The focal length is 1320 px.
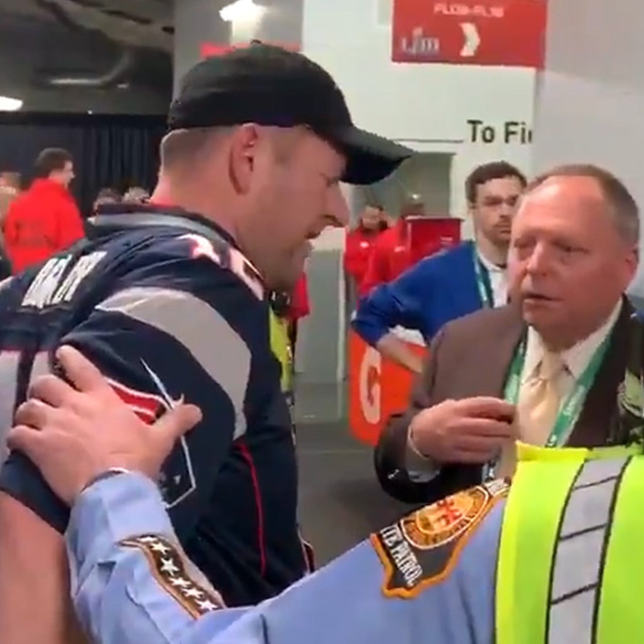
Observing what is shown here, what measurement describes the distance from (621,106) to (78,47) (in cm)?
1455

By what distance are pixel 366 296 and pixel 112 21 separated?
42.1 feet

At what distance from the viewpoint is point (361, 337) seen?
495 centimetres

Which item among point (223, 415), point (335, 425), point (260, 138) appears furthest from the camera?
point (335, 425)

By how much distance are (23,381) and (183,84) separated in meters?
0.37

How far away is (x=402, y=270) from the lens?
23.0 ft

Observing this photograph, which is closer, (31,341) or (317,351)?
(31,341)

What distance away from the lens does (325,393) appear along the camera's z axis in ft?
32.6

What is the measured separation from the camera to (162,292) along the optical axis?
1.09 m

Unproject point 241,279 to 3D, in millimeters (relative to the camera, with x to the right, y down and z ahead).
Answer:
(-70, -37, 1152)

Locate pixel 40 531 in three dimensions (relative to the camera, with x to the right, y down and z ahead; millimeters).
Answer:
(-219, 163, 1030)

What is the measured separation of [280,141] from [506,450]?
71 centimetres

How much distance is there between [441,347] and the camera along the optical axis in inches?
93.5

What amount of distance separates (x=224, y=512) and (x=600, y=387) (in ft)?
3.21

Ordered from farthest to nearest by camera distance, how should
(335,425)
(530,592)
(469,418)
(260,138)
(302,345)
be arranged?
(302,345) → (335,425) → (469,418) → (260,138) → (530,592)

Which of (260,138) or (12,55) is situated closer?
(260,138)

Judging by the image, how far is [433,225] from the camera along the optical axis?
23.4 feet

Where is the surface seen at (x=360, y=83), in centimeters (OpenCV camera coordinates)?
(28, -173, 958)

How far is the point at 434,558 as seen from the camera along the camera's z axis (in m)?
0.70

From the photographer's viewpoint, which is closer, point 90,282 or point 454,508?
point 454,508

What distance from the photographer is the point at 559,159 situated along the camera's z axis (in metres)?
6.68

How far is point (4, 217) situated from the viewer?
8.40 meters

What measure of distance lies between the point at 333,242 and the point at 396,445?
8030 mm
